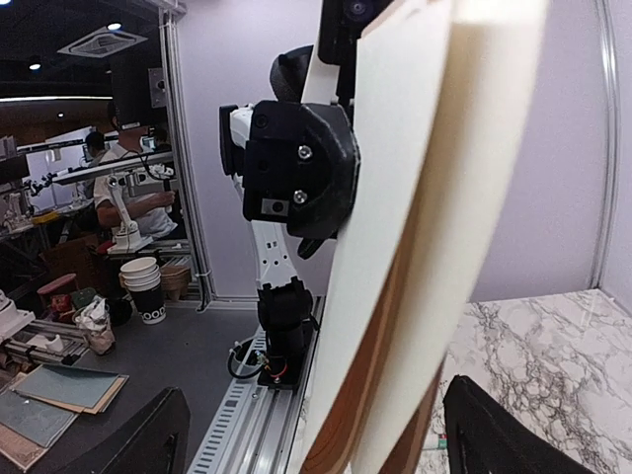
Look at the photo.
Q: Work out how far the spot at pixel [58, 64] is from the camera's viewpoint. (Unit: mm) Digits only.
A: 3312
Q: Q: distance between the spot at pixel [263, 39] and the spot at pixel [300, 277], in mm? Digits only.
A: 543
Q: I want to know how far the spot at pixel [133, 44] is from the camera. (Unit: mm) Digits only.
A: 3347
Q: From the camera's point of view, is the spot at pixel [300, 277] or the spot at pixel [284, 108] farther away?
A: spot at pixel [300, 277]
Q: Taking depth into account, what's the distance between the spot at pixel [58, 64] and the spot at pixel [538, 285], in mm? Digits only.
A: 5279
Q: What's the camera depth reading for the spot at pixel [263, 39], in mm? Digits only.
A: 641
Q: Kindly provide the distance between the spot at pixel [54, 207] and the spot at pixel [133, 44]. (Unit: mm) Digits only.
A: 2153
